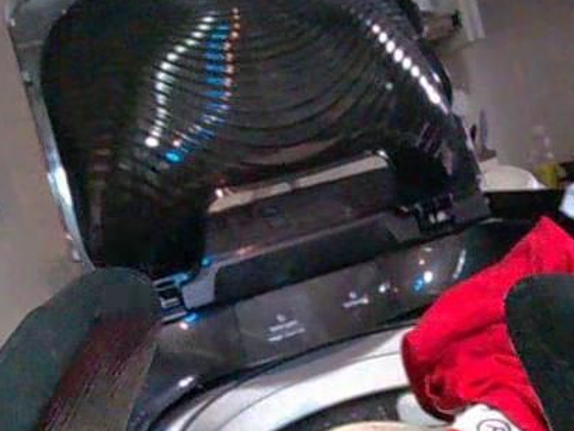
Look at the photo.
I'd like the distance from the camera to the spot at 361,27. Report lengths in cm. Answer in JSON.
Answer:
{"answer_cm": 68.7}
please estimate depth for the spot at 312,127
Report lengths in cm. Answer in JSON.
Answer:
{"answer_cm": 64.9}
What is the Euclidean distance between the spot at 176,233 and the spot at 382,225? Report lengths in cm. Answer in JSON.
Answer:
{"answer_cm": 24.1}
